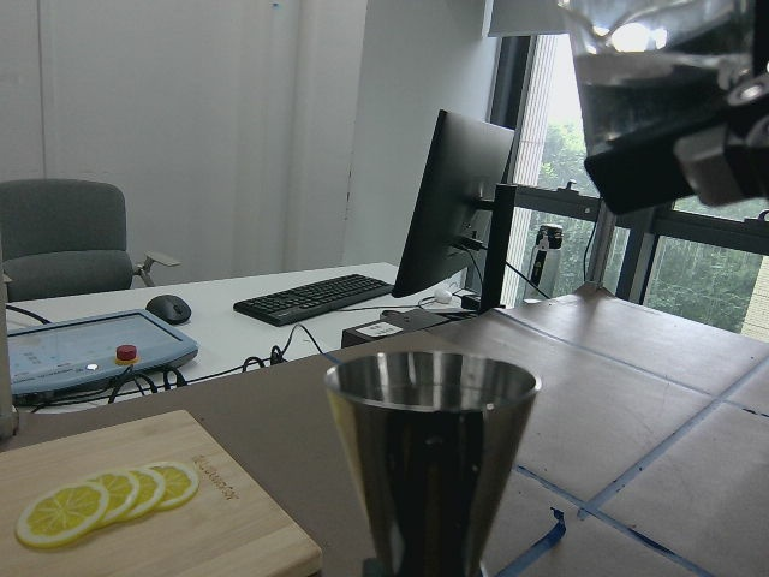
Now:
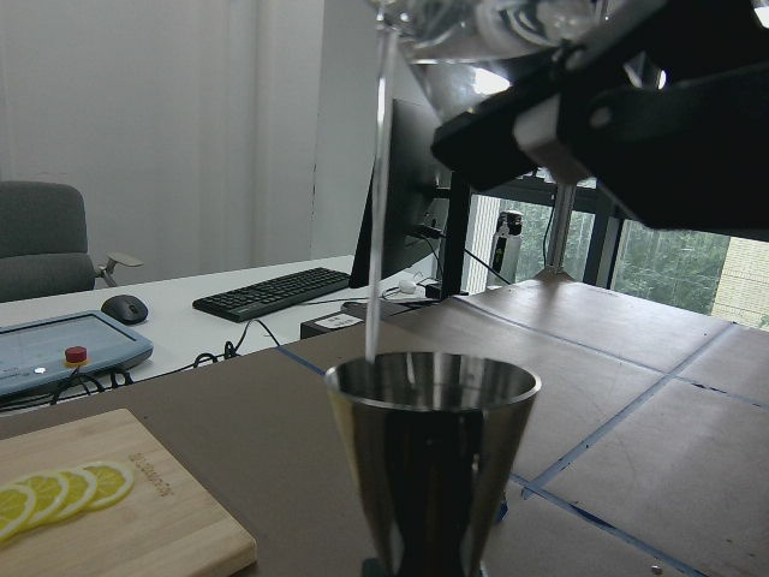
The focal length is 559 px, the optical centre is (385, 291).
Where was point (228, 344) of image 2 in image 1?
[275, 348]
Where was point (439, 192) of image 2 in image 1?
[482, 204]
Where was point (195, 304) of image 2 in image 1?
[236, 307]
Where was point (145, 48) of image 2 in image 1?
[189, 53]
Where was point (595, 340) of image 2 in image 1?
[640, 360]
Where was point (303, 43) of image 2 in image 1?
[344, 51]
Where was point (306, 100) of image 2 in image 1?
[345, 107]
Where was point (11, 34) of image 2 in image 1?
[62, 36]
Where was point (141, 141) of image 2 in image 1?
[181, 143]
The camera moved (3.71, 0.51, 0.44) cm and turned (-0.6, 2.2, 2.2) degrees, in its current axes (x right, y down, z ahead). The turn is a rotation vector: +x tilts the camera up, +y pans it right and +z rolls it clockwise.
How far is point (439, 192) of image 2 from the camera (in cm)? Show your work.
In image 1: (482, 204)
Lens distortion: small
Corrected for the turn = (482, 204) rotated by (0.6, -2.2, -2.2) degrees = (457, 195)
Shift in x = 457 - 439 = 18 px
Pixels from centre = 457 - 385 = 72 px
Depth = (focal length · move right - pixels from centre · move ahead) / shift = (559 · 3.71 - 72 · 0.44) / 18 = (2073.89 - 31.68) / 18 = 2042.21 / 18 = 113.5 cm
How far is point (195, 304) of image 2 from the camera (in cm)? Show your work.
In image 1: (236, 307)
Lens distortion: small
Corrected for the turn = (236, 307) rotated by (0.6, -2.2, -2.2) degrees = (213, 307)
Shift in x = 213 - 195 = 18 px
Pixels from centre = 213 - 385 = -172 px
Depth = (focal length · move right - pixels from centre · move ahead) / shift = (559 · 3.71 - (-172) · 0.44) / 18 = (2073.89 - (-75.68)) / 18 = 2149.57 / 18 = 119.4 cm
